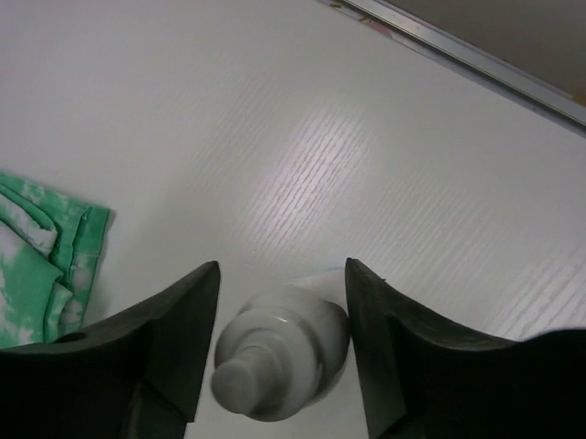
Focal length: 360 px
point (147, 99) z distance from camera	298 millimetres.
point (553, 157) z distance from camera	226 millimetres.
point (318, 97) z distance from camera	265 millimetres.
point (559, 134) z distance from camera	226 millimetres.
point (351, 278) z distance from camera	137 millimetres.
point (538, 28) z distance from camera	219 millimetres.
